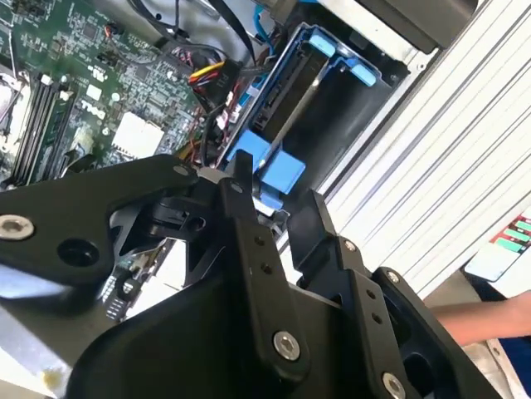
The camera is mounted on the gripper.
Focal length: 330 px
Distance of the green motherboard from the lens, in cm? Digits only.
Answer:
34.3
